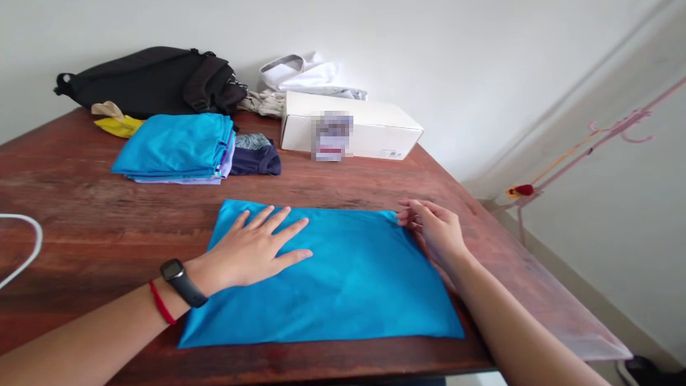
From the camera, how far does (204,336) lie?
281 millimetres

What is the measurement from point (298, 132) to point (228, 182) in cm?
22.2

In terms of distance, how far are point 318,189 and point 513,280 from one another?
1.234 ft

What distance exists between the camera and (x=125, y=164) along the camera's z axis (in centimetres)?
37.8

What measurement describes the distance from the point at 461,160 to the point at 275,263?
4.794 feet

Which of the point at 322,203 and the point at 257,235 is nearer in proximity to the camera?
the point at 257,235

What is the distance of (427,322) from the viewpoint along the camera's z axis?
359 millimetres

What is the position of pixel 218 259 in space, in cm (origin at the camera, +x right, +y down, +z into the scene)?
(-14.7, 10.1, 29.8)

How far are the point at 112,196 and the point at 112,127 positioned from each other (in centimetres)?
27.0

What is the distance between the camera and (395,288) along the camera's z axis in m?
0.386

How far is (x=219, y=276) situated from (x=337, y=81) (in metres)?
0.891

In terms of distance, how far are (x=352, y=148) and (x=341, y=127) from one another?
73mm

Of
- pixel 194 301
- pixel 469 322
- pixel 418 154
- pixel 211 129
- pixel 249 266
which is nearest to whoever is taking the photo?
pixel 194 301

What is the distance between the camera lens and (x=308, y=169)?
576 mm

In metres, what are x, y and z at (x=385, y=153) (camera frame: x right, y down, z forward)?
(0.110, -0.140, 0.684)

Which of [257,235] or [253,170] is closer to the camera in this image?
[257,235]

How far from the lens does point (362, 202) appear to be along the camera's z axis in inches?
20.85

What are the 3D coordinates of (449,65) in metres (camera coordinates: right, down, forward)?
(0.466, -0.739, 1.098)

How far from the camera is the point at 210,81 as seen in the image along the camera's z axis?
0.606m

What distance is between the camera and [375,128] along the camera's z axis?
625 millimetres

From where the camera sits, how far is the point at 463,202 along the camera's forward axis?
0.623 m

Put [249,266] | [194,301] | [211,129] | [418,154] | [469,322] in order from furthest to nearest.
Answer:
[418,154] → [211,129] → [469,322] → [249,266] → [194,301]

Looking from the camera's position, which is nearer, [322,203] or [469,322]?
[469,322]
